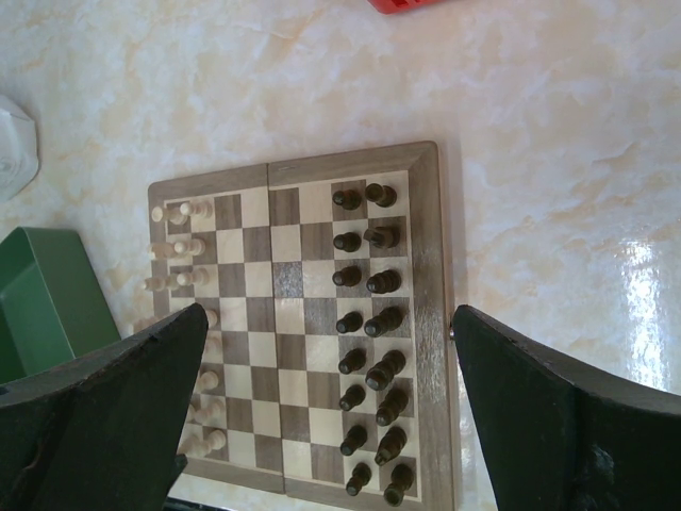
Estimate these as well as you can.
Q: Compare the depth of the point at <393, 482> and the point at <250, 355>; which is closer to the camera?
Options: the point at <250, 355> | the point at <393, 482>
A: the point at <393, 482>
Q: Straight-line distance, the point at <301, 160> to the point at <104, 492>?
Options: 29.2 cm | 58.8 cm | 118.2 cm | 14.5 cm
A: 29.2 cm
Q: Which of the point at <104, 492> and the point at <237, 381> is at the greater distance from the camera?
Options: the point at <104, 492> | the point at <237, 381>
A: the point at <237, 381>
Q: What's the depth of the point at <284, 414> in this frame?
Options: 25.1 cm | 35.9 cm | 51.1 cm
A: 35.9 cm
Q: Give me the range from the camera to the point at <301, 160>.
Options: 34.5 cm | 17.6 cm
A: 34.5 cm
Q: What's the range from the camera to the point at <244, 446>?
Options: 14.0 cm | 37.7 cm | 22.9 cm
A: 37.7 cm
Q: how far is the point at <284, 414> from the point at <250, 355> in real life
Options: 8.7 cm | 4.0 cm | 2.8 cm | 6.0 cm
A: 6.0 cm
